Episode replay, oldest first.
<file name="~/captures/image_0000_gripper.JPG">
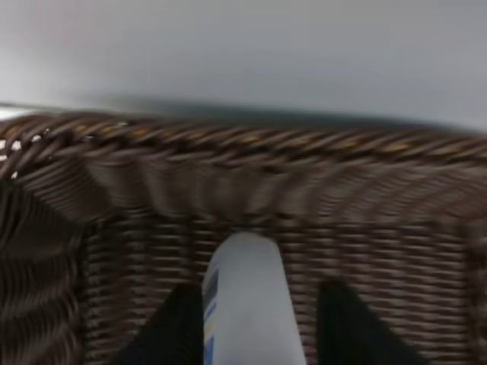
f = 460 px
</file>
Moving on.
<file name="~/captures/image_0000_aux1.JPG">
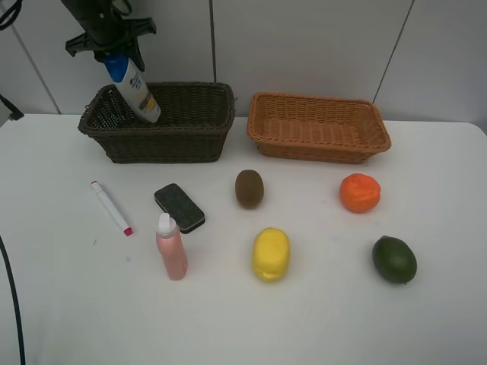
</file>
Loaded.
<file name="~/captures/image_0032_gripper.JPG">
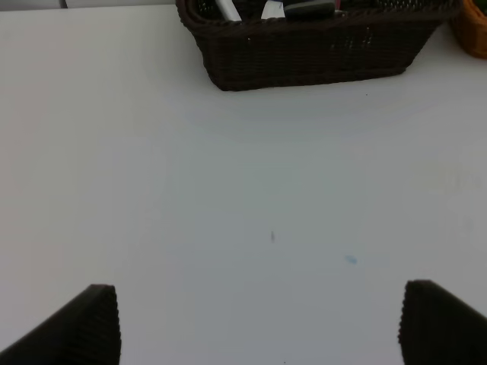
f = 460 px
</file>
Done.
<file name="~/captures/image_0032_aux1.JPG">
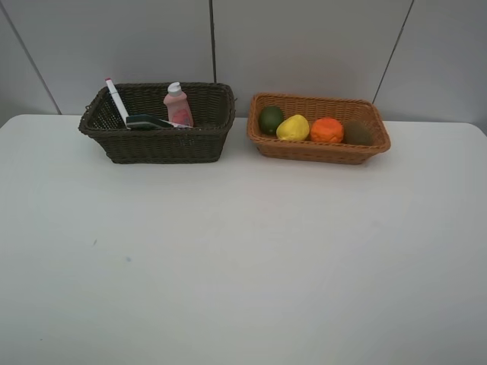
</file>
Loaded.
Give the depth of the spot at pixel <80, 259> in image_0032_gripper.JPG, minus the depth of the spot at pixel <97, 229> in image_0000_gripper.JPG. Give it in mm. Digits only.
135
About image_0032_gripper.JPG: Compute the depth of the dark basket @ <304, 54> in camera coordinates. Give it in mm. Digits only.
459
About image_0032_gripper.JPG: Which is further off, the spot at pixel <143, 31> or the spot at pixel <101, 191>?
spot at pixel <143, 31>
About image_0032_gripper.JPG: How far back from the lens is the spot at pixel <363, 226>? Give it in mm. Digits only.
421
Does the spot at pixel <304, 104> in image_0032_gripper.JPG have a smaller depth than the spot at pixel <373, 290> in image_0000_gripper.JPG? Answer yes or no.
No.
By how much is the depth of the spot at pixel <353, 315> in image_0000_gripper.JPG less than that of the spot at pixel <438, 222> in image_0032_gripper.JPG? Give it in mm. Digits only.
324
